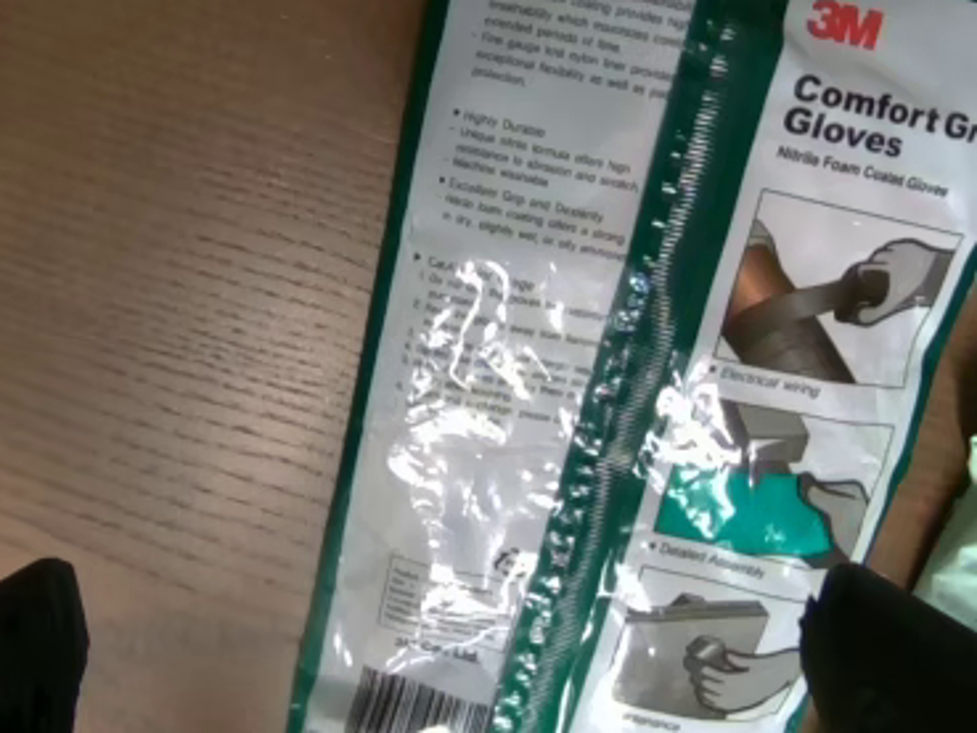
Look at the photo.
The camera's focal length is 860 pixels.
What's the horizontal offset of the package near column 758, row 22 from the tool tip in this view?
Estimate: 0.067 meters right.
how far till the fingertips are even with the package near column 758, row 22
Around 0.115 meters forward.
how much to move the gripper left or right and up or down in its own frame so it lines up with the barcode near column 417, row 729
Go 0.005 meters left and 0.130 meters down.
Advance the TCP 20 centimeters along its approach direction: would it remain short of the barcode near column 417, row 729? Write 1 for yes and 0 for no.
0
